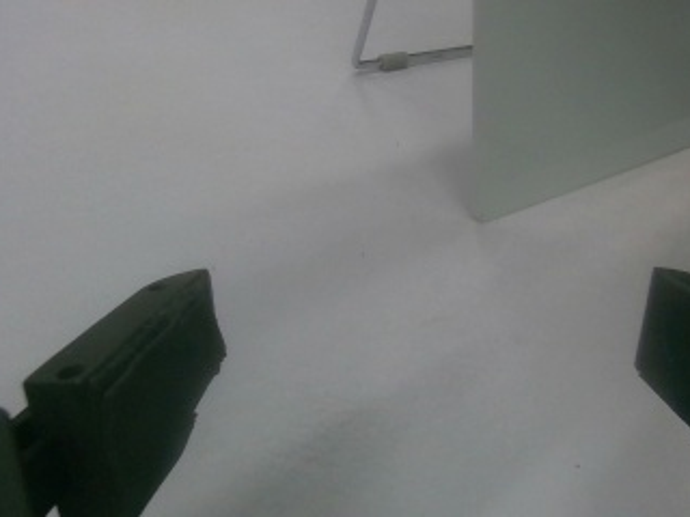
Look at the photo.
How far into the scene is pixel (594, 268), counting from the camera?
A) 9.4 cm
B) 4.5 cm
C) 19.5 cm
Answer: C
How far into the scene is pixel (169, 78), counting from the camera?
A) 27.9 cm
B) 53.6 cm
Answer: A
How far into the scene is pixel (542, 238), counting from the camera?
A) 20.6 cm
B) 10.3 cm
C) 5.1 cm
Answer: A
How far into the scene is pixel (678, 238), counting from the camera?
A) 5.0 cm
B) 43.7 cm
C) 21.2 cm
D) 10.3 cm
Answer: C
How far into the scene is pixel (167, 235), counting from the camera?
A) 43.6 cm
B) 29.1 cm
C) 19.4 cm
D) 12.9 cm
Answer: C
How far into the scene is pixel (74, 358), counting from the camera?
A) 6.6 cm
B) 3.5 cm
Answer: A
